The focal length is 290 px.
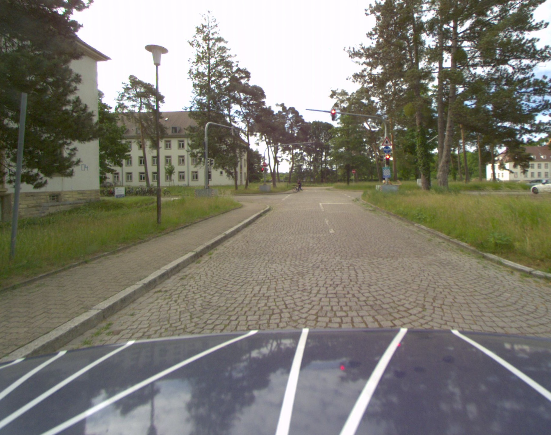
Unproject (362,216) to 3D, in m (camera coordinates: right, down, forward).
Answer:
(4.11, -0.04, 13.20)

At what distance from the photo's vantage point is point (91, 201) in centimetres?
2430

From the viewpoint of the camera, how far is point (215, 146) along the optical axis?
35.9m

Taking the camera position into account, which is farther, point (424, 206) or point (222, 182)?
point (222, 182)

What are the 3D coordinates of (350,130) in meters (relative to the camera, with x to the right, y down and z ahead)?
(14.23, -16.42, 52.17)

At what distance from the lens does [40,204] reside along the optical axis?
2035 centimetres

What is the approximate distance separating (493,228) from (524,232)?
1.71m

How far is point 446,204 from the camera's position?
353 inches

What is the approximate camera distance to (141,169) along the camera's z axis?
6693cm

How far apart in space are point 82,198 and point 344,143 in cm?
4040

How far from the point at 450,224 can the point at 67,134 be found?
11.7 m

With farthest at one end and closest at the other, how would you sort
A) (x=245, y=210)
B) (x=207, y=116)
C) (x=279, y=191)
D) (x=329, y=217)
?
(x=279, y=191) > (x=207, y=116) > (x=245, y=210) > (x=329, y=217)

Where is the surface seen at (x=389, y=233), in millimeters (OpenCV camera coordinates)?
(3710, 493, 9093)

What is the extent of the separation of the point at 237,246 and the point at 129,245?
255 centimetres

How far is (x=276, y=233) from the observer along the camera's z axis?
983 centimetres

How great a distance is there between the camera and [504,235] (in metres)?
6.09

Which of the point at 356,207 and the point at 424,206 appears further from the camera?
the point at 356,207

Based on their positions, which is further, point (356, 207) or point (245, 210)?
point (356, 207)

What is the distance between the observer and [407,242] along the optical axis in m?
7.74

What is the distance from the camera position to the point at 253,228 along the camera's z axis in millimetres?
11580

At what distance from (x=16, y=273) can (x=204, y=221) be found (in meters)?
6.59

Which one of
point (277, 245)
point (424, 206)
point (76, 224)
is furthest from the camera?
point (424, 206)

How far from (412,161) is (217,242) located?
160ft
